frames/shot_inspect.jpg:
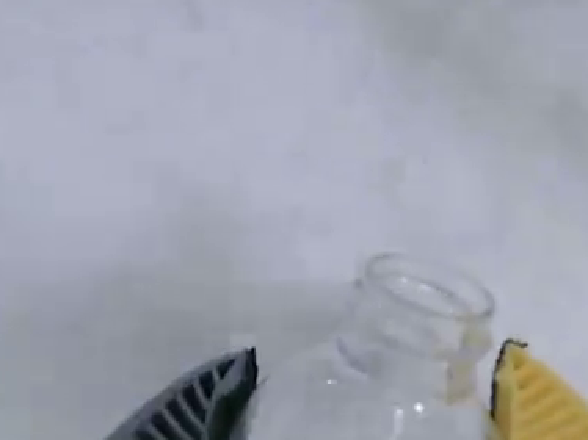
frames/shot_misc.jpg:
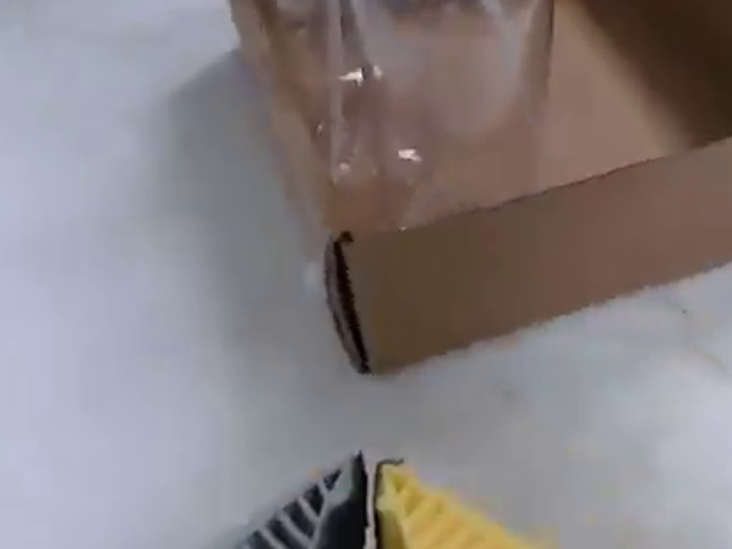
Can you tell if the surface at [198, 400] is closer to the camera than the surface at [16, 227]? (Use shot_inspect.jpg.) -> yes
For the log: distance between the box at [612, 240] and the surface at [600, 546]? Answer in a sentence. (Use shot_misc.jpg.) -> They're about 7.6 centimeters apart.
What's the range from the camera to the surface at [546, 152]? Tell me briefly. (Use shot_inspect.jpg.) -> Approximately 13.3 centimeters.
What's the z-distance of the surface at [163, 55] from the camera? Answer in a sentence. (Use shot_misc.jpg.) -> I'd say 30.8 centimeters.
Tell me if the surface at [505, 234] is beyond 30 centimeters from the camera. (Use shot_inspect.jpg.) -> no
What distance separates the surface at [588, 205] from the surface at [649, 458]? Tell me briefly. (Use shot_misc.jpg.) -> Straight line: 6.3 centimeters.
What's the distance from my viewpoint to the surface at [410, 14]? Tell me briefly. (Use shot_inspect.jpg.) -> Approximately 12.4 centimeters.
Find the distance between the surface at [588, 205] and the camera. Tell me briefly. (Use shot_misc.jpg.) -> Depth: 19.0 centimeters.
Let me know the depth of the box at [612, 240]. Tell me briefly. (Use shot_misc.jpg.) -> Somewhere near 20.2 centimeters.
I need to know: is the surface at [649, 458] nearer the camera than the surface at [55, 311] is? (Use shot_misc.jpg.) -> yes
